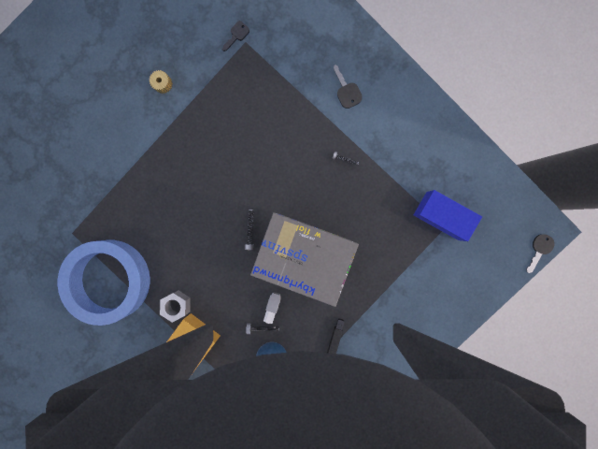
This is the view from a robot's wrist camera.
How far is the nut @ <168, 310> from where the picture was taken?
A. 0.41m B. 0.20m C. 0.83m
A
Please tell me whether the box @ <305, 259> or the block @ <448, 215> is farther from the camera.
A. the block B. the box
A
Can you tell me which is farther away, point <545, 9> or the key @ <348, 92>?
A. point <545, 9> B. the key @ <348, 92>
A
